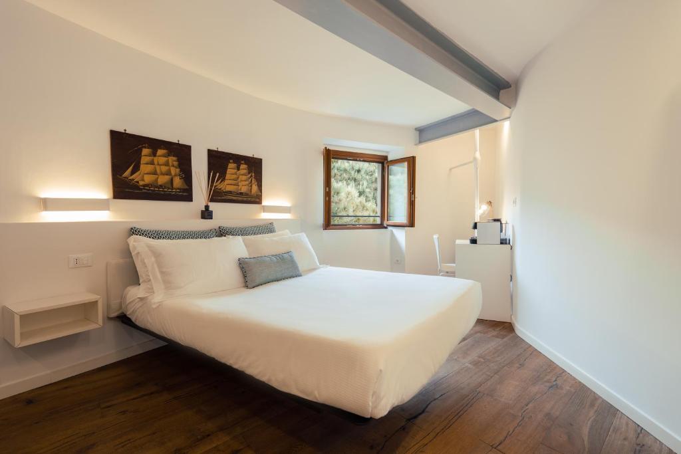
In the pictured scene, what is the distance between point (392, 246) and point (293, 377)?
13.6ft

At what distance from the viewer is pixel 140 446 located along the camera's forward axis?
1643 millimetres

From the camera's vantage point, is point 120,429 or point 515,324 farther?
point 515,324

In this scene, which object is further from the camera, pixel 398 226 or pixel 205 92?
pixel 398 226

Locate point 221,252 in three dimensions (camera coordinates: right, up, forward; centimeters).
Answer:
(-98, -21, 265)

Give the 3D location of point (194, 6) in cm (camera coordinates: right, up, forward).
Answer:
(-100, 151, 220)

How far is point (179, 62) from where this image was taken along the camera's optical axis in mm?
3018

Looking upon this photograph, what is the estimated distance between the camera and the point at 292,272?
9.55 feet

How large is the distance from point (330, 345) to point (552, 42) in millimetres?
3057

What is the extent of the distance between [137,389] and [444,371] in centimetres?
221

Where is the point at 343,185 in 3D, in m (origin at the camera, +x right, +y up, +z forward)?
(0.05, 0.67, 5.19)

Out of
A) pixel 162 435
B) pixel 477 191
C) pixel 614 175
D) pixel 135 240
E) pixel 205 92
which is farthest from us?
pixel 477 191

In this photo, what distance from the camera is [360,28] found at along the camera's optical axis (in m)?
2.02

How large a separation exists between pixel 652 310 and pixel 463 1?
2193 millimetres

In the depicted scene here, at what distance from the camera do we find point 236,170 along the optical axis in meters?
3.61

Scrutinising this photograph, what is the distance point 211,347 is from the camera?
6.12 feet

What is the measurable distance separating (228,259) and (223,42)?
5.87ft

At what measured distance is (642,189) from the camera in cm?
186

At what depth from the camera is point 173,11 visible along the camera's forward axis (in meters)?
2.26

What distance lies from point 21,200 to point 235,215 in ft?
5.73

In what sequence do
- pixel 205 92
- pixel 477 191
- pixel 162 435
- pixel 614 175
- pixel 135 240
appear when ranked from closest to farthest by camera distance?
1. pixel 162 435
2. pixel 614 175
3. pixel 135 240
4. pixel 205 92
5. pixel 477 191

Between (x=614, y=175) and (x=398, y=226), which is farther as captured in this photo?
(x=398, y=226)

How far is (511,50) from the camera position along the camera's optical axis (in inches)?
112
